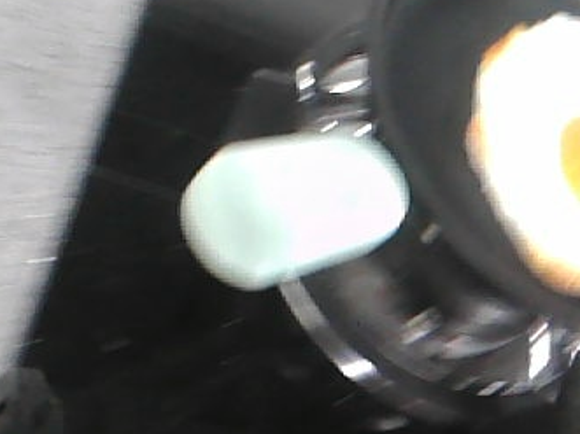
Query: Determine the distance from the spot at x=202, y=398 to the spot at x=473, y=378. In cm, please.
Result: 9.9 centimetres
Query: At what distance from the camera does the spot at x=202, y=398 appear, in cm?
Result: 28.0 centimetres
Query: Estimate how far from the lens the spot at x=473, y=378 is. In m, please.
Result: 0.307 metres
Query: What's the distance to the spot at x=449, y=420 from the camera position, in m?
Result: 0.299 metres
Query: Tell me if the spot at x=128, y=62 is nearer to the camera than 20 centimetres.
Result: nope
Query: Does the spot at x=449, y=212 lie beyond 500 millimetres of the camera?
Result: nope
